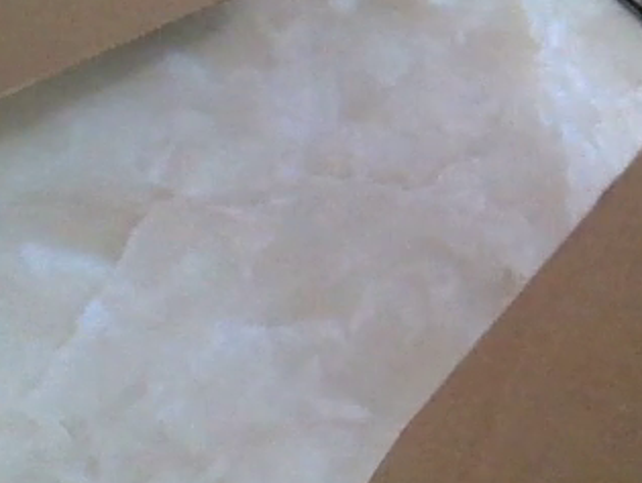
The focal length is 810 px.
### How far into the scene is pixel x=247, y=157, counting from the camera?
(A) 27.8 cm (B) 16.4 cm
A

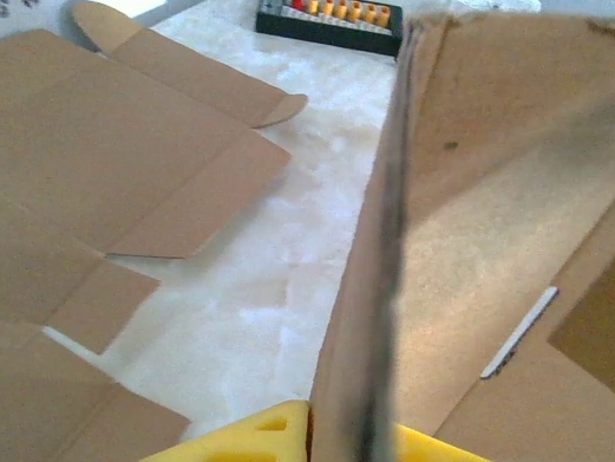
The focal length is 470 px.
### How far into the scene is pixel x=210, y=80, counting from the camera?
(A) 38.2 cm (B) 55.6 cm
A

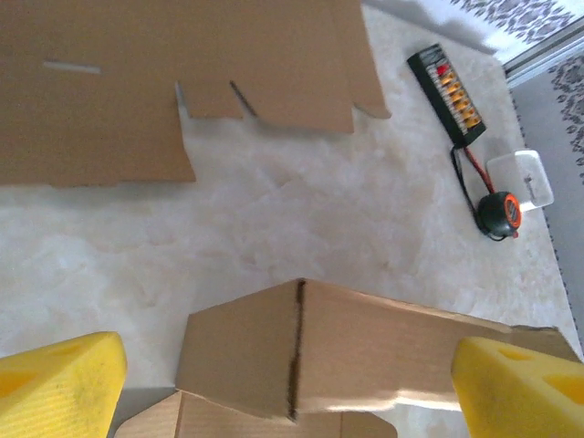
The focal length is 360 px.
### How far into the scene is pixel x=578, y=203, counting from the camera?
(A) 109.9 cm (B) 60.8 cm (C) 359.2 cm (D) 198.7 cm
B

